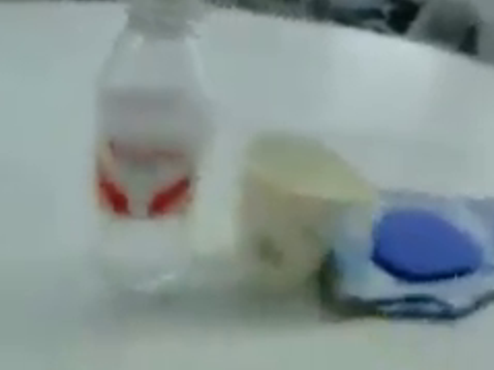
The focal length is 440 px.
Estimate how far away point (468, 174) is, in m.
0.480
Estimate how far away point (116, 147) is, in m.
0.186
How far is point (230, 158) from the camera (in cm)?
39.3
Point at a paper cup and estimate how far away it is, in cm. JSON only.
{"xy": [298, 182], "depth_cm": 23.0}
